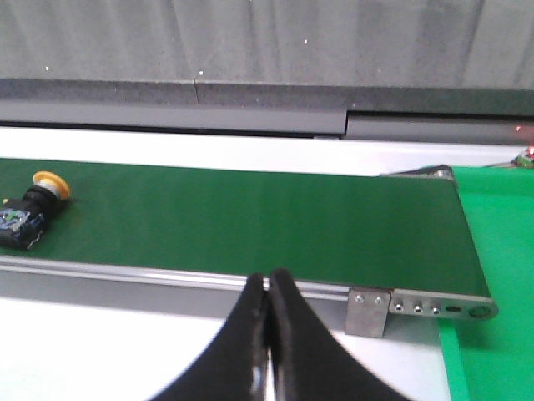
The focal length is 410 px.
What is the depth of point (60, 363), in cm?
37.0
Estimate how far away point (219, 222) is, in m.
0.398
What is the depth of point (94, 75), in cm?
62.0
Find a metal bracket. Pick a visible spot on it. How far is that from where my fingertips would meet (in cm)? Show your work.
Where the fingertips would meet: pixel (274, 303), depth ≈ 11.7 cm
Metal bracket: pixel (368, 305), depth ≈ 34.3 cm
Forward = object depth − fingertip depth = 34.3 − 11.7 = 22.6 cm
Right of the fingertips ≈ 8.3 cm
Down from the fingertips ≈ 6.3 cm
Straight-line distance = √(forward² + right² + down²) = √(22.6² + 8.3² + 6.3²) = 24.9 cm
